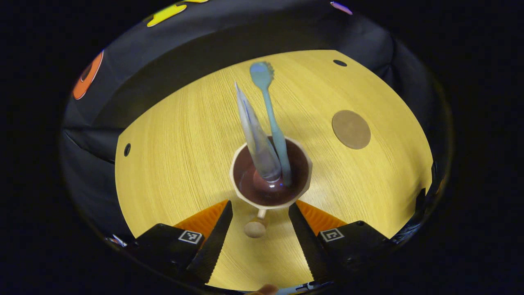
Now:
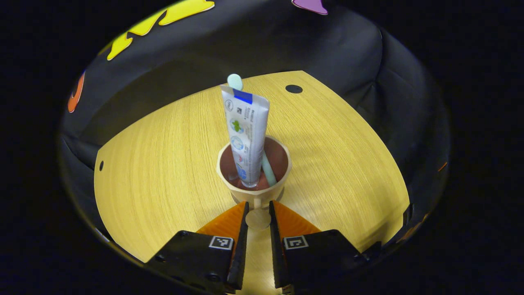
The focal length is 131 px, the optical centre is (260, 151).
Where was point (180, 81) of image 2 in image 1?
[227, 55]
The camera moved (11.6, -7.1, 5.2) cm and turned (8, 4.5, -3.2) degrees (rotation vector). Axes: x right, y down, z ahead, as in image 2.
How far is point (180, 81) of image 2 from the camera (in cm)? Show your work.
In image 1: (227, 55)
Lens distortion: too large to triangulate
Estimated depth: about 26.4 cm
